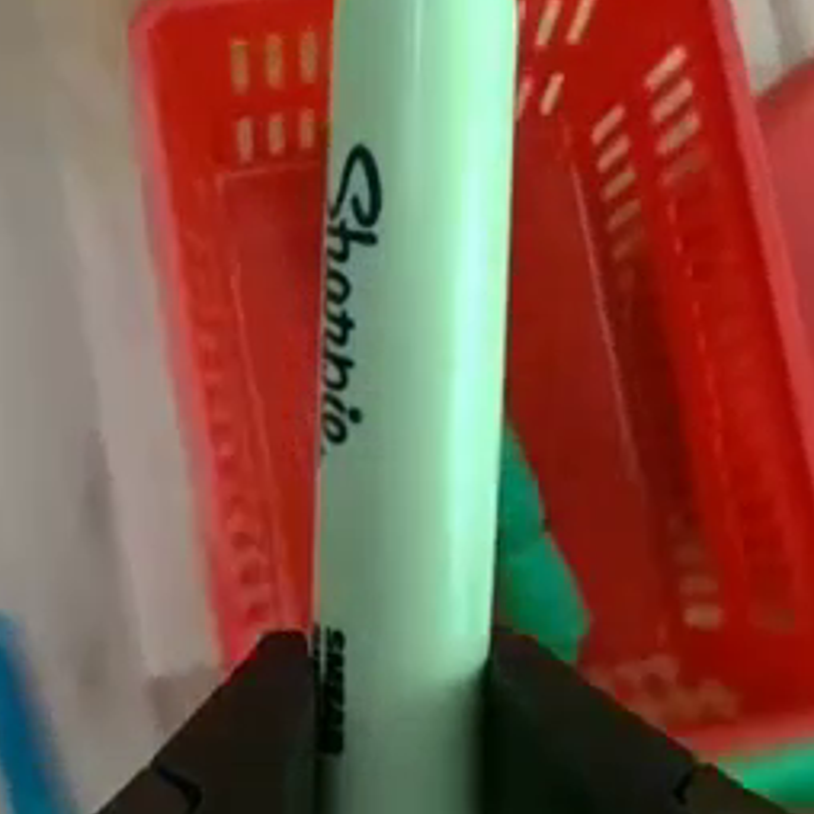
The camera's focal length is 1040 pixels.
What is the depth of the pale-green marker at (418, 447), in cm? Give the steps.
Actual size ≈ 1.5 cm
Edges: (323, 444), (499, 450)
Size in the image = sqrt((499 - 323)^2 + (450 - 444)^2) = 176 px
Depth = focal length * actual size / size in the image = 1040 * 1.5 / 176 = 8.9 cm
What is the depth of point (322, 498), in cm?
8.9
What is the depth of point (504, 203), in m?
0.09
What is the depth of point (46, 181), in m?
0.24
